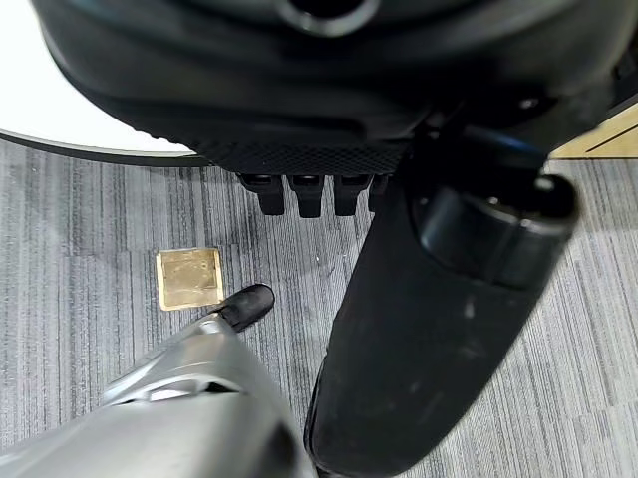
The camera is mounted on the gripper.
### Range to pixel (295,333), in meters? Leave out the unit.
0.647

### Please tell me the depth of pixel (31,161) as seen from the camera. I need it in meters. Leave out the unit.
0.607

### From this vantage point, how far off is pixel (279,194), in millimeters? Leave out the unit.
149

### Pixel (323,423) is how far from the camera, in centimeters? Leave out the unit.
7.9

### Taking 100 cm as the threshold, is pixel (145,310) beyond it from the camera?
No.

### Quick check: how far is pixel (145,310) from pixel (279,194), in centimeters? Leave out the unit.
58.8

